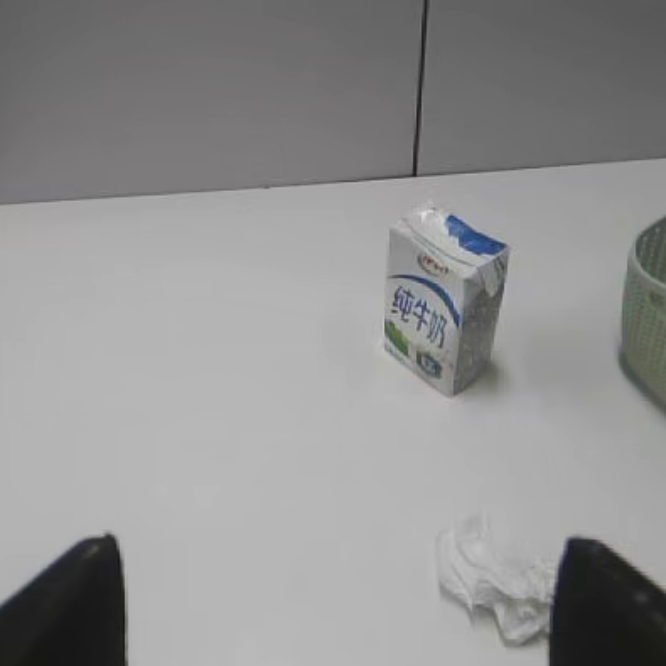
| gripper lateral delta to the wad | 8.0 centimeters to the right |
